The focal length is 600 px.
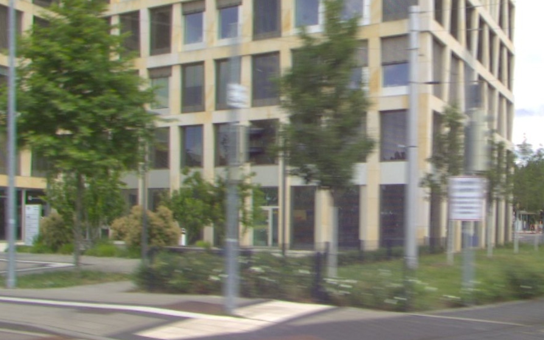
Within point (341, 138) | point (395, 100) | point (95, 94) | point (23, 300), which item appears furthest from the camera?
point (395, 100)

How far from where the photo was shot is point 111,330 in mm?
8010

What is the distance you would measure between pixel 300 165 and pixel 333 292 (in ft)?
11.1

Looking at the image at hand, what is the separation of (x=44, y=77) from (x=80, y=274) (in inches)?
191

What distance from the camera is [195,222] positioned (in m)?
35.4

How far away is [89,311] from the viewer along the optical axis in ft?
30.1

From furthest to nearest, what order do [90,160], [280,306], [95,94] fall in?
[95,94]
[90,160]
[280,306]

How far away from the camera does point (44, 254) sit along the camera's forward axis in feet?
77.8

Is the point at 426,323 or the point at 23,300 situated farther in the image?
the point at 23,300

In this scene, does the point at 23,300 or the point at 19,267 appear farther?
the point at 19,267

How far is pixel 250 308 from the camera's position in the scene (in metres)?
9.25

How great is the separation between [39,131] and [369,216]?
1903 cm

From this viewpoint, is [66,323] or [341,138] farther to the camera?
[341,138]

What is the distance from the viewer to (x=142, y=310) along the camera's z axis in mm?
9235

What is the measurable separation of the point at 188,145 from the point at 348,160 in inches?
1074

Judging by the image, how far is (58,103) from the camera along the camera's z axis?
55.8ft

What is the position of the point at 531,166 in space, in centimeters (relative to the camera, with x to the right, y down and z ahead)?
(1541, -28, 3385)

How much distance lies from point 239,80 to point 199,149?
29164 mm

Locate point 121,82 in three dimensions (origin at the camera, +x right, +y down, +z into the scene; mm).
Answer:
(-4150, -2340, 18102)

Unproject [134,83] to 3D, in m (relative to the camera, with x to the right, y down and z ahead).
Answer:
(-3.63, -2.23, 17.26)

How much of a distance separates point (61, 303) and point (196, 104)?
29369 millimetres

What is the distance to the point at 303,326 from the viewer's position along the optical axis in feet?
26.1

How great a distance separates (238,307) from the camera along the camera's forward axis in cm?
936
